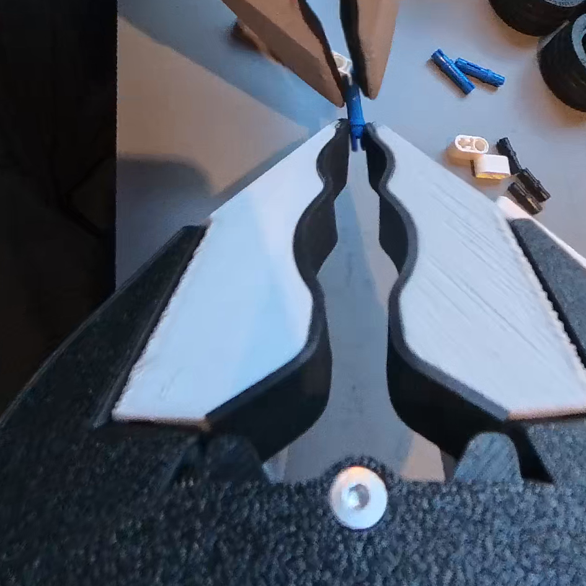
Q1. Length of the straight line joining the surface at (423, 273) and the surface at (512, 257) in centimetres? Just the number.
A1. 1.7

Q2. how much further back is the surface at (493, 248) compared to the surface at (127, 535)
I need it in centimetres. Just the number.
A2. 2.8

Q3. I wonder if the surface at (410, 390) is further away from the camera than the surface at (435, 126). (yes/no)
A3. no

Q4. Quick check: how far is the surface at (127, 535) from the surface at (410, 390) in centimetres? Just the number.
A4. 3.9

Q5. Can you estimate how far the surface at (435, 126) is from the surface at (493, 248) in centimetres? Just the number.
A5. 12.8

Q6. Work out how far the surface at (512, 257) is from the camera's viewpoint. I need it in centimetres. Just the number.
A6. 8.5

